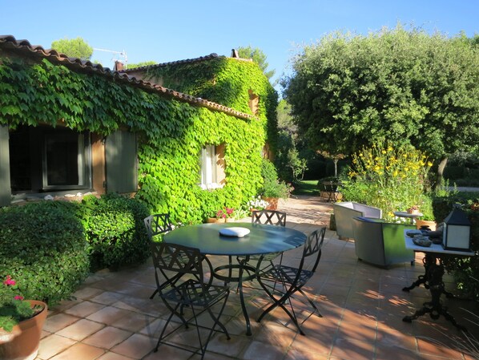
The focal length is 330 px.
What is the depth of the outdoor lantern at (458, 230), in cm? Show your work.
Edges: (457, 204), (454, 250)
Real span ≈ 41.5 cm
Span in pixels = sqrt((457 - 454)^2 + (250 - 204)^2) = 46 px
Depth = focal length * real span / span in pixels = 330 * 41.5 / 46 = 297.7 cm
